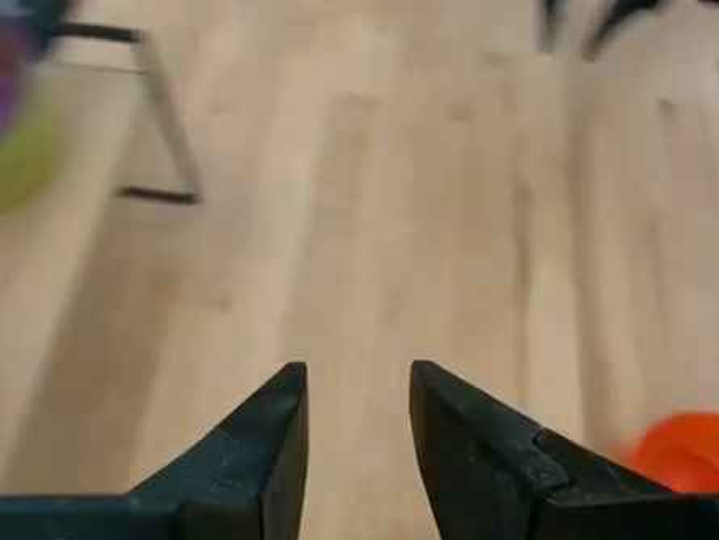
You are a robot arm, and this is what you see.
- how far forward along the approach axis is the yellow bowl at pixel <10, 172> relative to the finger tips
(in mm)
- 188mm
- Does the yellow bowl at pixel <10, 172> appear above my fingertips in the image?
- Yes
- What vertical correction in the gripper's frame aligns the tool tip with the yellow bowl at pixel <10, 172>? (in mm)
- Up 23mm
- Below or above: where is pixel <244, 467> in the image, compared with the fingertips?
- Below
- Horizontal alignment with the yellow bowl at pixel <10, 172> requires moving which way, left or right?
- Left
